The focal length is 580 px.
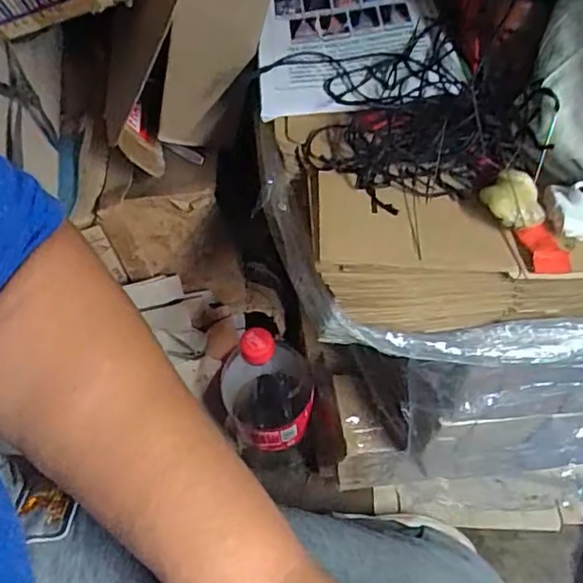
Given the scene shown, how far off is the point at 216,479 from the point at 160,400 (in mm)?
42

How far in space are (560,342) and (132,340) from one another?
272 mm

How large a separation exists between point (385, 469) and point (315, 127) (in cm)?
34.7

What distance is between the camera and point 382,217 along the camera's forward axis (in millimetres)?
391

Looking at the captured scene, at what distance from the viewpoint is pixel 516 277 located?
0.37 metres

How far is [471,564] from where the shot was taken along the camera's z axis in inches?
12.53

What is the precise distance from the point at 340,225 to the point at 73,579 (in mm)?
248

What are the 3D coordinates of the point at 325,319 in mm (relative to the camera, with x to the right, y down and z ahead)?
(22, 18, 375)

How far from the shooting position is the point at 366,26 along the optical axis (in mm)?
498

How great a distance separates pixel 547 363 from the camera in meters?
0.38

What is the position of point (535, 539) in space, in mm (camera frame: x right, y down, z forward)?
(297, 301, 708)

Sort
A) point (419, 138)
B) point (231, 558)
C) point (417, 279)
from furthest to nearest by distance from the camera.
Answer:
point (419, 138) → point (417, 279) → point (231, 558)

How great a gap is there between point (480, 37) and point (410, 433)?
0.32 m

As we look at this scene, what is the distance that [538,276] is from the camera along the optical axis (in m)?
0.37

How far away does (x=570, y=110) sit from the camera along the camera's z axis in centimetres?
38.6

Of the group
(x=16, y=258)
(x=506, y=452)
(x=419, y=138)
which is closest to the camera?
(x=16, y=258)

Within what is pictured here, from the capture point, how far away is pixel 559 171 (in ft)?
1.30

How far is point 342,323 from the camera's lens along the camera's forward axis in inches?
14.69

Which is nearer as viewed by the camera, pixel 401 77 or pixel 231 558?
pixel 231 558

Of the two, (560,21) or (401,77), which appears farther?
(401,77)

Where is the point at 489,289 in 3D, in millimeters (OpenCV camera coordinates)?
(128, -2, 376)

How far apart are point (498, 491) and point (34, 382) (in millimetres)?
656

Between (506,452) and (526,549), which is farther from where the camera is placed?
(526,549)
